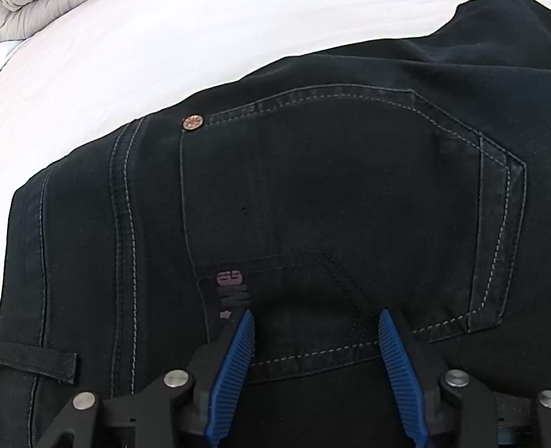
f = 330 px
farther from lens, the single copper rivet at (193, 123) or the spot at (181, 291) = the single copper rivet at (193, 123)
